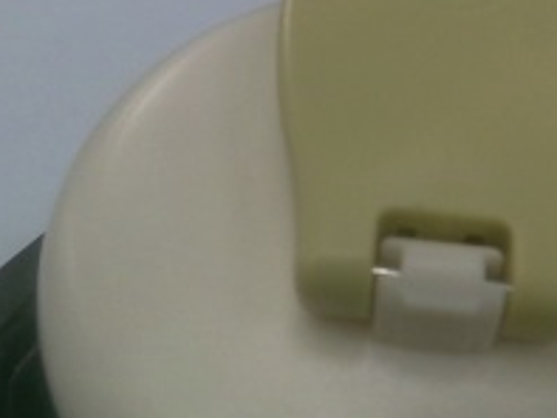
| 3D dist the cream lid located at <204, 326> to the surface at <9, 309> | 1.0 inches |
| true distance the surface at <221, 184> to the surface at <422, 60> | 1.1 inches |
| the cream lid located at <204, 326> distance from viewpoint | 2.5 inches |
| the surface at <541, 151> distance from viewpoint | 2.5 inches |
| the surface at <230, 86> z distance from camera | 3.1 inches |
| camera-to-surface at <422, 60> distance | 2.7 inches |
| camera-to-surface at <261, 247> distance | 2.6 inches |
